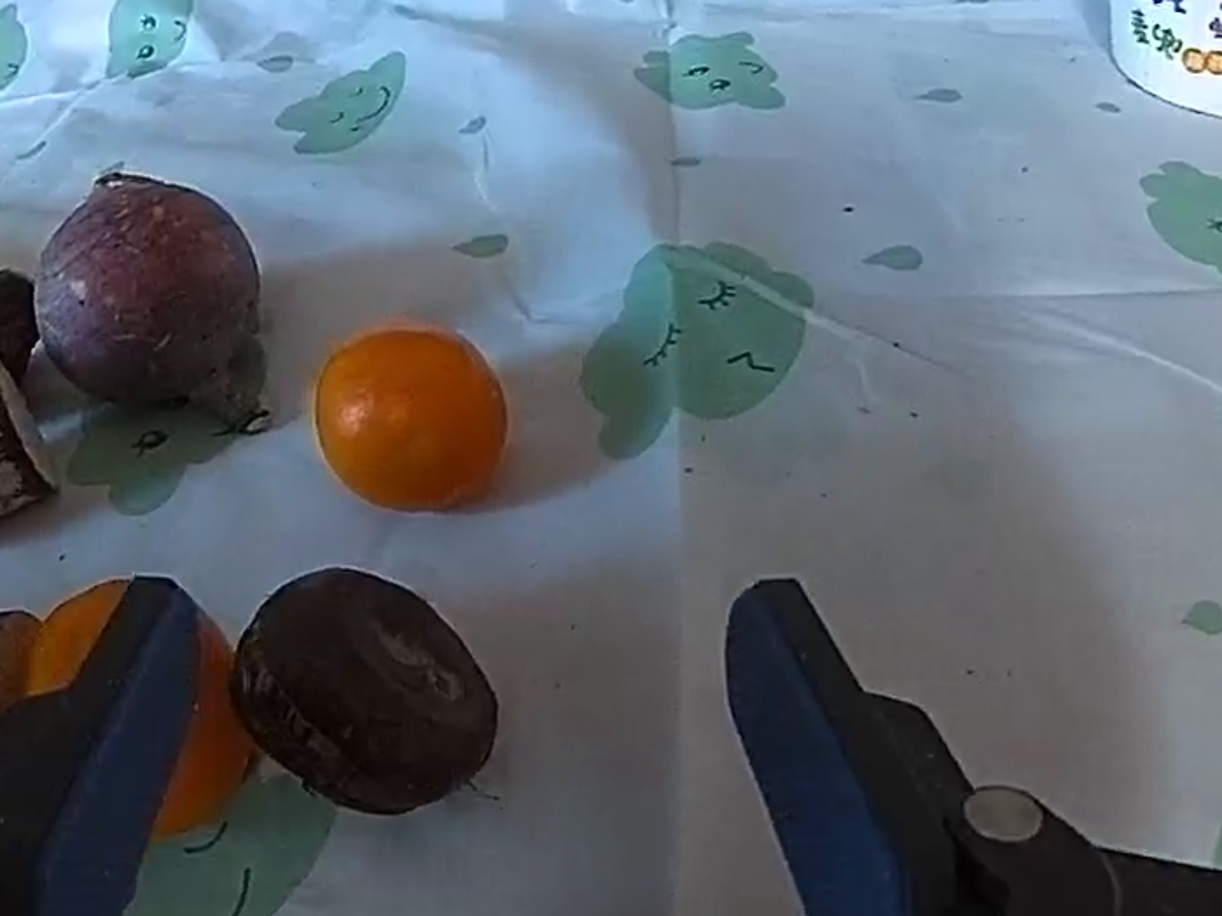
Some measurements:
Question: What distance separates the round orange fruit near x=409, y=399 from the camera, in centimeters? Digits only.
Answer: 18.7

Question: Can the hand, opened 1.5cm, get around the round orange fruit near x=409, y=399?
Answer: no

